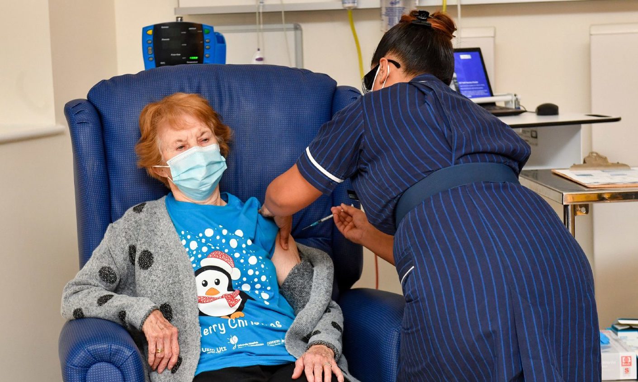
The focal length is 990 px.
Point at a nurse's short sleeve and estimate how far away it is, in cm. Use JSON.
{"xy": [334, 150], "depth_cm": 215.6}
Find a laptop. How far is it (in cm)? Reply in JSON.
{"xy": [476, 80], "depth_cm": 346.5}
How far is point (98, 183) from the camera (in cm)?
246.9
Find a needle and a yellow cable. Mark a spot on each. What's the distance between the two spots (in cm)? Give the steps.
Needle: at (322, 220), depth ≈ 248.7 cm
Yellow cable: at (356, 42), depth ≈ 366.1 cm
Difference in the image plane ≈ 64.0 cm
Depth difference = 366.1 − 248.7 = 117.4 cm
Distance = √(difference in the image plane² + depth difference²) = √(64.0² + 117.4²) = 133.7 cm
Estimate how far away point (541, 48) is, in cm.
368.1
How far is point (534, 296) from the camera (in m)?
1.998
